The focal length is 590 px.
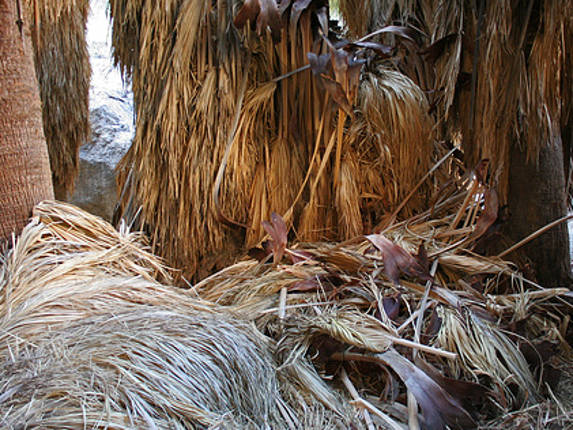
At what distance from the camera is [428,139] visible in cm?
212

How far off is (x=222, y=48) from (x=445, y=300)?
117cm

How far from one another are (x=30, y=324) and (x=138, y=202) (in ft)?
2.73

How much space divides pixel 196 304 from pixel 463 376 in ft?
2.43

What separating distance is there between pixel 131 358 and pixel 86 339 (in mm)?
130

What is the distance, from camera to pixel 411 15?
103 inches

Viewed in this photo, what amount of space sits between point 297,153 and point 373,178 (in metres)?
0.30

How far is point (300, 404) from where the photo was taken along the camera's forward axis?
1.36m

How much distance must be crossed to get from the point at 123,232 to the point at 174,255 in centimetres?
20

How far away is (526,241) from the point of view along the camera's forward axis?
1.71 m

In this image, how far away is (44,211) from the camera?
5.97ft

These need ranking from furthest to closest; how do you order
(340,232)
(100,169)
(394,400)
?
(100,169)
(340,232)
(394,400)

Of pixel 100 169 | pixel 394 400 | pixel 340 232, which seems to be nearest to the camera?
pixel 394 400

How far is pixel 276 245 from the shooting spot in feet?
6.19

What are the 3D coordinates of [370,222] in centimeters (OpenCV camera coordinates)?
(32, 3, 223)

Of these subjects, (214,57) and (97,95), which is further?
(97,95)

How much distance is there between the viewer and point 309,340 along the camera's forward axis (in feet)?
5.01

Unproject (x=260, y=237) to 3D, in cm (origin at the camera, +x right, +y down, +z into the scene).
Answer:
(-9, 8, 213)

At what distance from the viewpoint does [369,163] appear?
2.18 m

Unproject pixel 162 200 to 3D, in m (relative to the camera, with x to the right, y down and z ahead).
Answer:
(-0.44, -0.05, 2.13)

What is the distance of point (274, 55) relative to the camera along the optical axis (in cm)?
220

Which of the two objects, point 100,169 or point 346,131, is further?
point 100,169

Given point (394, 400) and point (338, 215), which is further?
point (338, 215)
